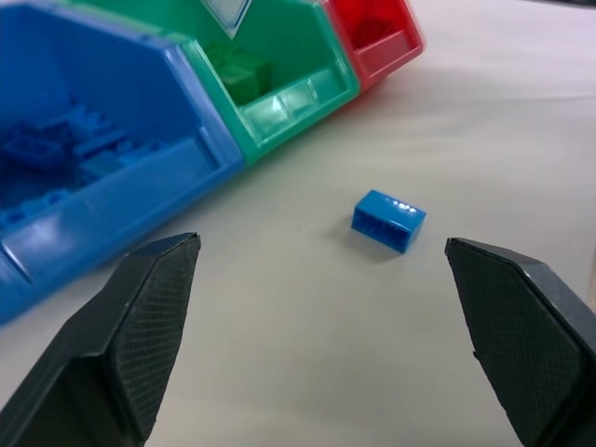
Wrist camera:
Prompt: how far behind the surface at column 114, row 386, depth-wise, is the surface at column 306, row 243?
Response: 5.1 inches

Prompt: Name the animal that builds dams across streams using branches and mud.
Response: Beaver

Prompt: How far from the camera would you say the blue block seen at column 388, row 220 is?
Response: 7.1 inches

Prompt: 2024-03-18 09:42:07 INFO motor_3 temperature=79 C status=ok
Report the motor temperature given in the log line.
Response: 79 C

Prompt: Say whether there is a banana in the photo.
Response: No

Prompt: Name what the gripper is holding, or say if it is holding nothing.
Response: Nothing

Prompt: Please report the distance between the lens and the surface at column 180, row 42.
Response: 6.8 inches

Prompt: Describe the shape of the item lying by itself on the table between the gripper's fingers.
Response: A rectangular block

